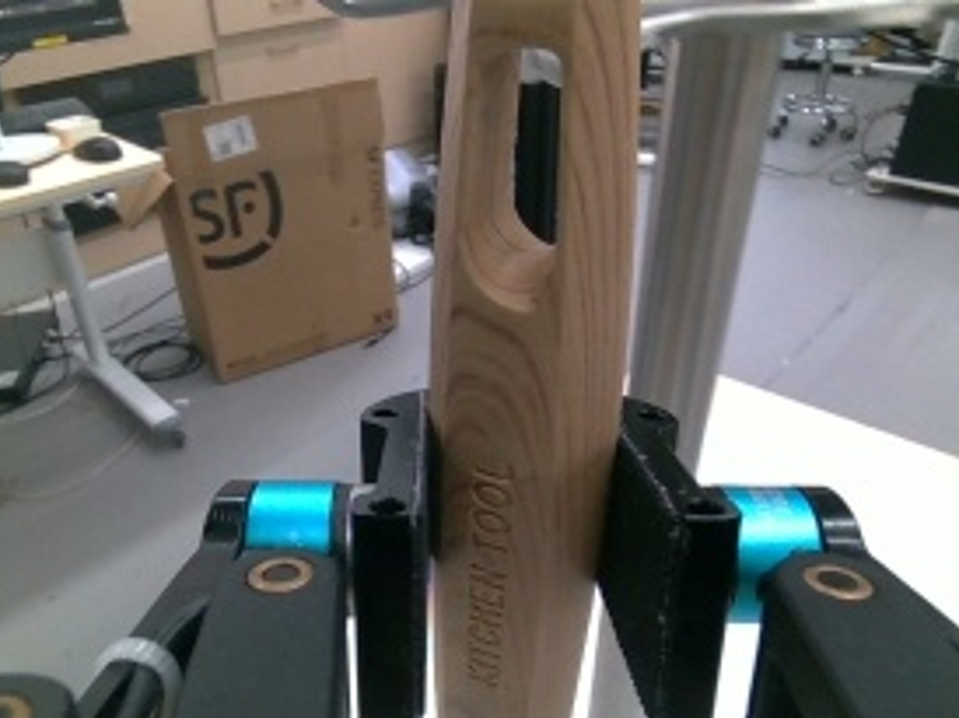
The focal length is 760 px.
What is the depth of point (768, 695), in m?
0.074
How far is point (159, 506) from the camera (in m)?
1.536
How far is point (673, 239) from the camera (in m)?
0.143
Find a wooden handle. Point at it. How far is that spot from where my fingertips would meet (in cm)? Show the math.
Where the fingertips would meet: at (502, 470), depth ≈ 11.4 cm
Wooden handle: at (533, 295), depth ≈ 8.4 cm
Ahead = object depth - fingertip depth = 8.4 - 11.4 = -3.0 cm
Right of the fingertips ≈ 0.1 cm
Down from the fingertips ≈ -2.1 cm
Straight-line distance = √(ahead² + right² + down²) = √((-3.0)² + 0.1² + (-2.1)²) = 3.7 cm
